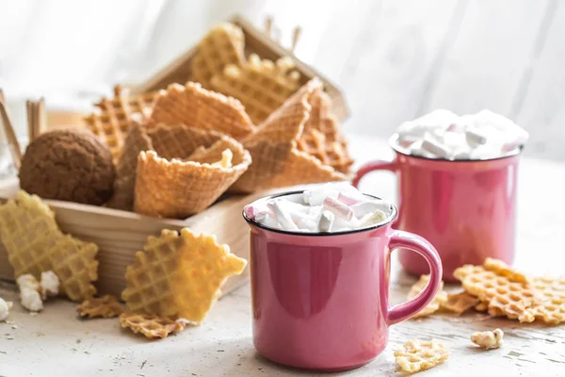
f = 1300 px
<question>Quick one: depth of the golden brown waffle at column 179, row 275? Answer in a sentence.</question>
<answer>From the viewpoint of this photo, the golden brown waffle at column 179, row 275 is 80.0 cm away.</answer>
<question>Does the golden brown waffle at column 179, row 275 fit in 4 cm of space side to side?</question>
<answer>no</answer>
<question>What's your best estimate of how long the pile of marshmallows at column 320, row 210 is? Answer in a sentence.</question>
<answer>Tip to tip, the pile of marshmallows at column 320, row 210 measures about 8.2 cm.</answer>
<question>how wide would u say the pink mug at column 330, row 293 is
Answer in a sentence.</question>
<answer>The width across the pink mug at column 330, row 293 works out to 10.1 cm.</answer>
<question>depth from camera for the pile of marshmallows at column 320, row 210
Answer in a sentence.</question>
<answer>Seen from the camera, the pile of marshmallows at column 320, row 210 lies at a depth of 73.0 cm.</answer>
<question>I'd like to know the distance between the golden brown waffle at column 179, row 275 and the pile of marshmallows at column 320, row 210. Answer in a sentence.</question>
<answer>The real-world distance between the golden brown waffle at column 179, row 275 and the pile of marshmallows at column 320, row 210 is approximately 11.7 cm.</answer>
